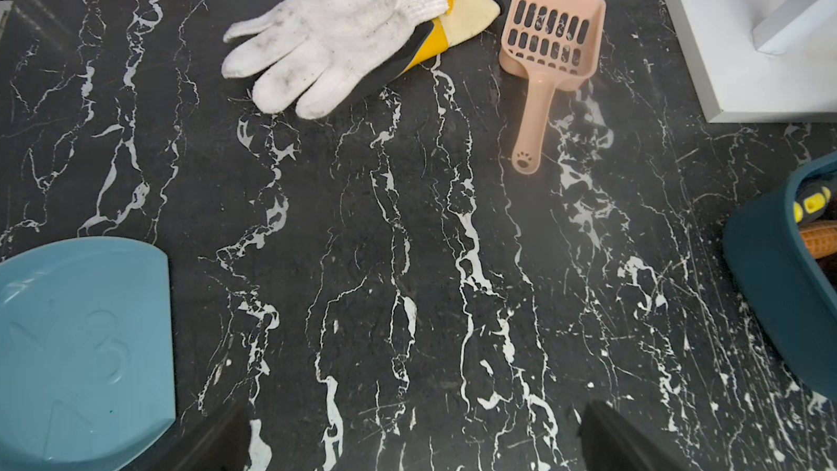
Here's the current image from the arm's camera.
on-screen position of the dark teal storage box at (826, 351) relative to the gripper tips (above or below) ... above
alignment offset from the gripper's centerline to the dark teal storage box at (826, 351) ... right 26.3 cm and down 8.3 cm
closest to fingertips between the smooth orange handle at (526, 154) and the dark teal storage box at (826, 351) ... the smooth orange handle
